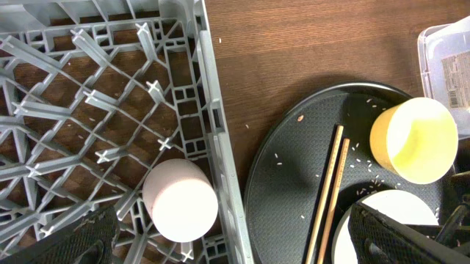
Relative to the gripper, is the yellow bowl at (413, 139) on the left? (Y/N) Answer: N
Determine the axial distance between the fingertips and the yellow bowl at (413, 139). Use cm. Number only. Answer: 25.1
